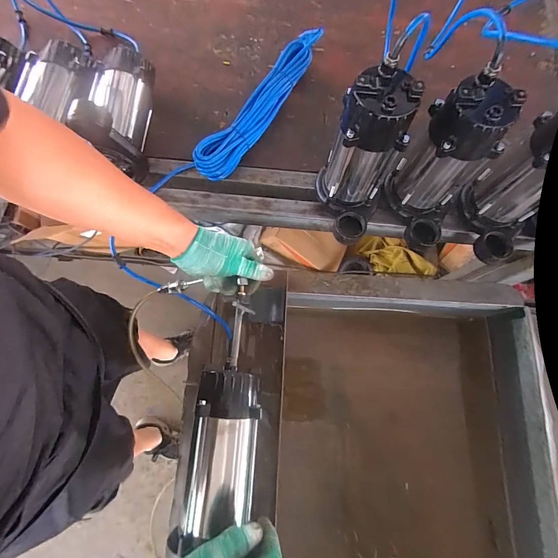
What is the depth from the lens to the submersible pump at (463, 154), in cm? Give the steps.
Edge pixels: (523, 89), (410, 247)
Physical span across the line of sight ≈ 30.2 cm
Span in pixels = √((523 − 410)² + (247 − 89)²) = 194 px
Focal length ≈ 320 px
Distance from the camera = focal length × physical span / span in pixels = 320 × 30.2 / 194 = 49.8 cm
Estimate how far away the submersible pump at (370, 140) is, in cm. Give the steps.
Edge pixels: (395, 60), (335, 237)
Physical span across the line of sight ≈ 29.2 cm
Span in pixels = √((395 − 335)² + (237 − 60)²) = 187 px
Distance from the camera = focal length × physical span / span in pixels = 320 × 29.2 / 187 = 50.0 cm
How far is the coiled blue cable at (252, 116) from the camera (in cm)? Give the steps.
Edge pixels: (322, 31), (196, 171)
Physical span across the line of sight ≈ 37.7 cm
Span in pixels = √((322 − 196)² + (171 − 31)²) = 188 px
Distance from the camera = focal length × physical span / span in pixels = 320 × 37.7 / 188 = 64.2 cm
